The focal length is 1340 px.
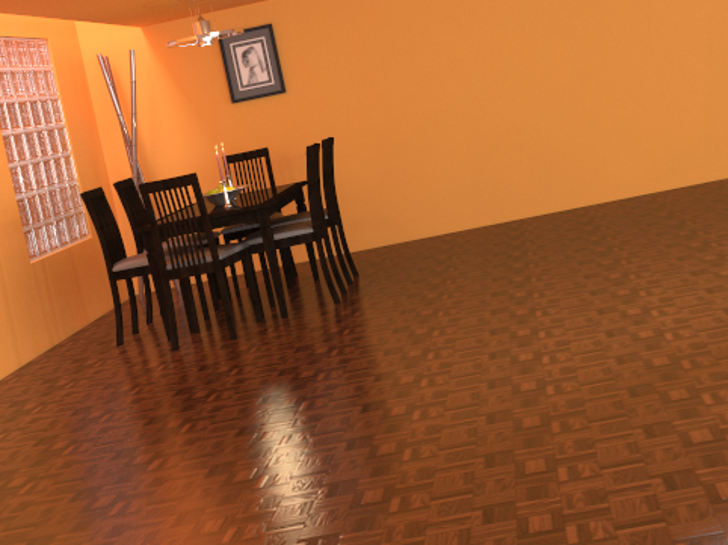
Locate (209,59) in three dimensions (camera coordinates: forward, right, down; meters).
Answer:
(8.68, -1.01, -1.39)

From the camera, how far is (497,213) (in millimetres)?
8643

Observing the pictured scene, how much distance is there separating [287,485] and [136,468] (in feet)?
2.46

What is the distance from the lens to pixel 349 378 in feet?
16.2

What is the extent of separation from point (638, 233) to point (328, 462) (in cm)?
350

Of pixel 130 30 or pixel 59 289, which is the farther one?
pixel 130 30

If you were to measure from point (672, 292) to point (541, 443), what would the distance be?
181cm

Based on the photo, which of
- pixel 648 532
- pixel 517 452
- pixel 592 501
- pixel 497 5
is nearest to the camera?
pixel 648 532

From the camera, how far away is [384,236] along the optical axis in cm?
874

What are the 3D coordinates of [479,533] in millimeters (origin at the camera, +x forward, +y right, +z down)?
(3023, 257, 575)

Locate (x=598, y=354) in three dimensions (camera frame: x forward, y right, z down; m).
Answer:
(4.46, 0.78, 0.27)

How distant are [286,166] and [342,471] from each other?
5.15 m

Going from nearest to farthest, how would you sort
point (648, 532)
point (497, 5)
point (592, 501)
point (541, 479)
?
1. point (648, 532)
2. point (592, 501)
3. point (541, 479)
4. point (497, 5)

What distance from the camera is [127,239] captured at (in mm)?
8918

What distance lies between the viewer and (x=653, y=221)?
23.8 ft

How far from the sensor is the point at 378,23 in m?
8.53

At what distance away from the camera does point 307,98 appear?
8653 millimetres

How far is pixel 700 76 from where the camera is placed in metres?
8.38

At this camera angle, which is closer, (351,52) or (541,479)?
(541,479)

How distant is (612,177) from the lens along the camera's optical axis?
8533 millimetres

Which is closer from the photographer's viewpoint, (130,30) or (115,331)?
(115,331)

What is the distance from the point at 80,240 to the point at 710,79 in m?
4.05

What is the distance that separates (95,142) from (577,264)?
373 cm
